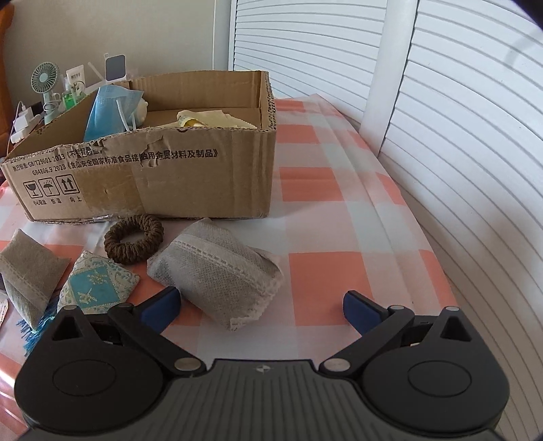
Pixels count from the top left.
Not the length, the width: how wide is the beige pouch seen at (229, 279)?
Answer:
4.5 centimetres.
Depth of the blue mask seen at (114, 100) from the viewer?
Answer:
18.7 centimetres.
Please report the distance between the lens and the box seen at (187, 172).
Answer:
16.0 centimetres.
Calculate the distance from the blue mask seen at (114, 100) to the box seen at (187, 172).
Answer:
12.9 centimetres.
